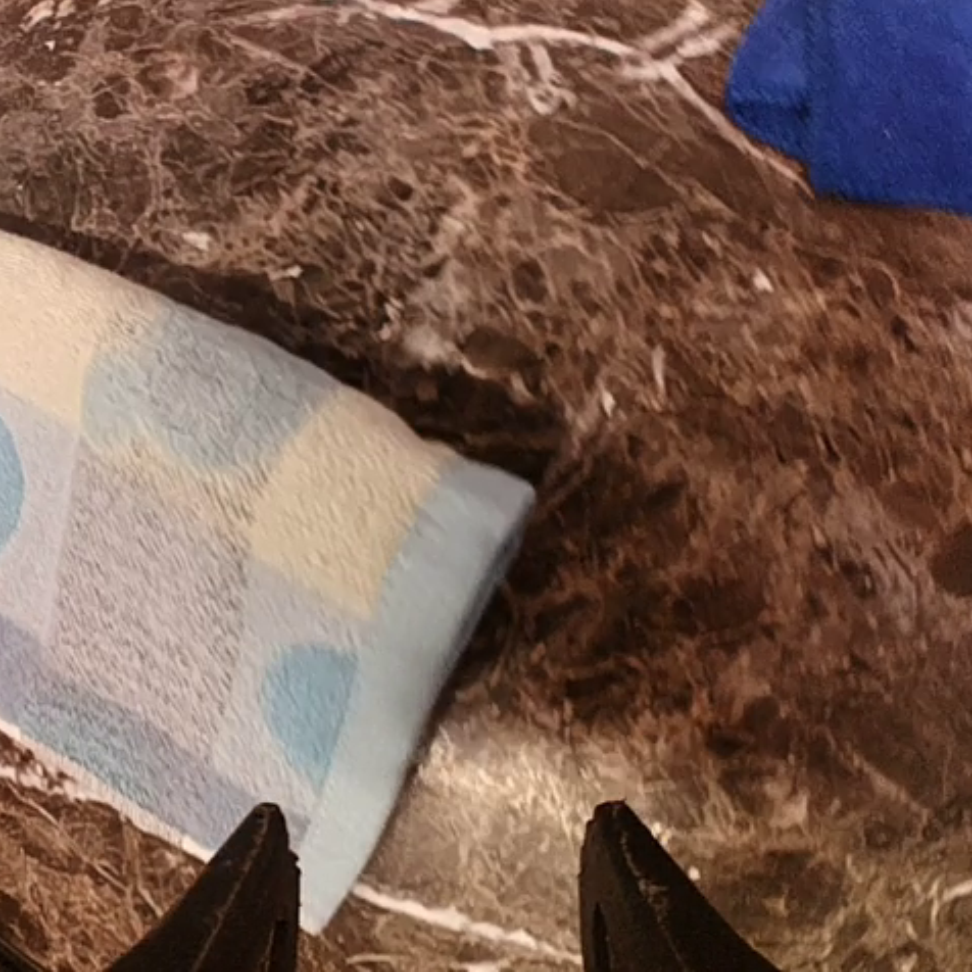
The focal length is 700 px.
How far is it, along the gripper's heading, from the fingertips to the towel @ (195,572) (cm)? 6.0
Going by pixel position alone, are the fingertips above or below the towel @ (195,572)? below
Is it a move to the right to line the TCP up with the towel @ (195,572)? no
